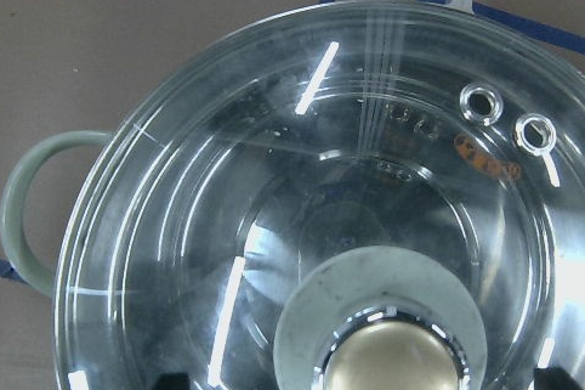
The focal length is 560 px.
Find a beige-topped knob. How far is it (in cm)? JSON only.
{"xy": [392, 378], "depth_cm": 15.5}
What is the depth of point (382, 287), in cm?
17.5
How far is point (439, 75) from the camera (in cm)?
23.1
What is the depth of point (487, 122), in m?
0.23
